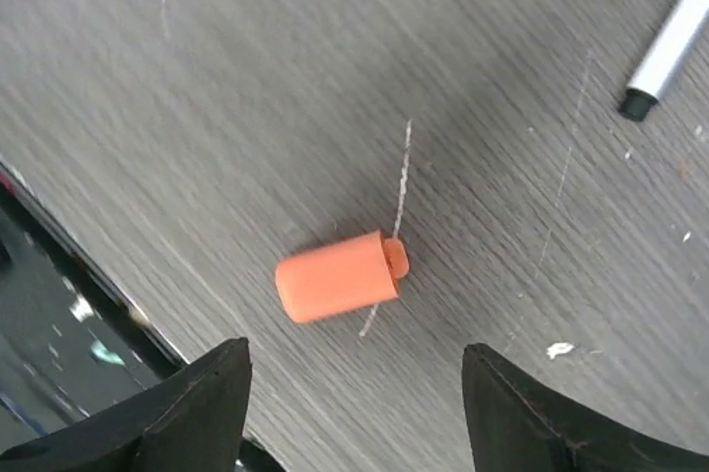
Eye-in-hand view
Suppose someone at the camera is told the black strip is leftward of the orange cap at (339, 279). Were they told the truth?
yes
Putting the black strip and the orange cap at (339, 279) in a lunchbox without changing their sideways order in the image, on which side does the black strip end up: right or left?
left
